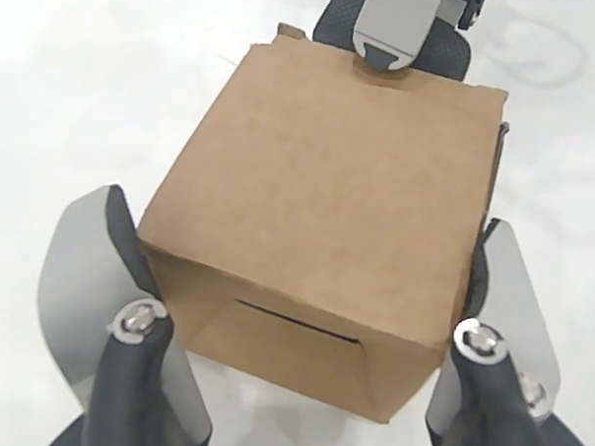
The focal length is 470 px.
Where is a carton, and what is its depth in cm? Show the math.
Pixel: (334, 177)
Edge pixels: (177, 157), (469, 268)
Apparent size = sqrt((469 - 177)**2 + (268 - 157)**2) = 312 px
Actual size ~ 7.9 cm
Depth = focal length * actual size / apparent size = 470 * 7.9 / 312 = 11.9 cm
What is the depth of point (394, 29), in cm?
14.2
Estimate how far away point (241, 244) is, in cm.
11.0
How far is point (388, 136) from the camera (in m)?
0.134
